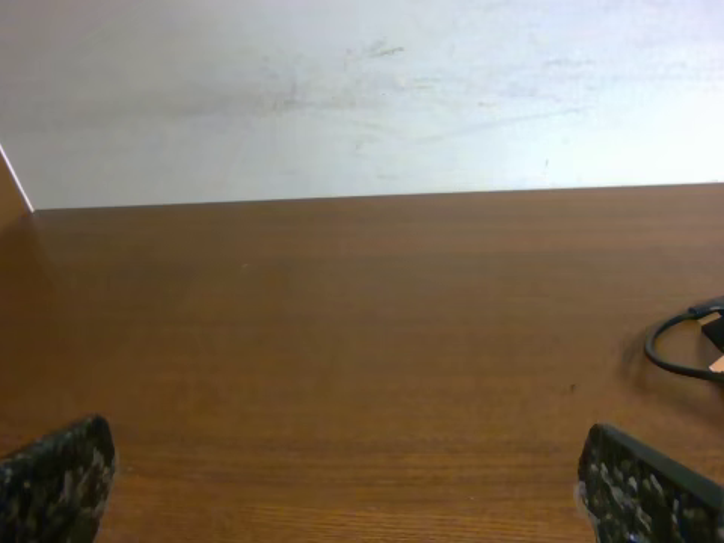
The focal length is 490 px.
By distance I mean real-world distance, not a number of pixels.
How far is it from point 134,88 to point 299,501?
0.539 meters

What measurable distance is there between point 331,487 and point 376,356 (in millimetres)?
115

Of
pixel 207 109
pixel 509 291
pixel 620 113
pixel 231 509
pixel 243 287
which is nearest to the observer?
pixel 231 509

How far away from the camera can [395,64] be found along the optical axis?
0.552 meters

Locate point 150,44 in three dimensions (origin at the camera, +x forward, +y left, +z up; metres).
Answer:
(0.568, 0.249, 0.266)

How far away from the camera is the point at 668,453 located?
0.280 meters

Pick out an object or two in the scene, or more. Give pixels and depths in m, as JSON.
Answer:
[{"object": "scuffed white wall", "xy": [400, 91], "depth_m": 0.567}]

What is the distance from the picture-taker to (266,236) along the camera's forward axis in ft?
1.869

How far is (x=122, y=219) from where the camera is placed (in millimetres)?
648

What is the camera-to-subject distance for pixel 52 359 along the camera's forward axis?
404 millimetres

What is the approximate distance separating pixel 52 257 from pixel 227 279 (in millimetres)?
247

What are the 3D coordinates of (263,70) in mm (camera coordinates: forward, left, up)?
(570, 116, 235)

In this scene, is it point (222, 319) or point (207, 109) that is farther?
point (207, 109)

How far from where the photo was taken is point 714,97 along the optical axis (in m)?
0.535

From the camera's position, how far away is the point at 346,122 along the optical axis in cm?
59.4

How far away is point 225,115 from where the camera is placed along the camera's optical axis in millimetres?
604

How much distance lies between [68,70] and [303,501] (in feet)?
1.943

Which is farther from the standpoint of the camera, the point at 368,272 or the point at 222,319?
the point at 368,272
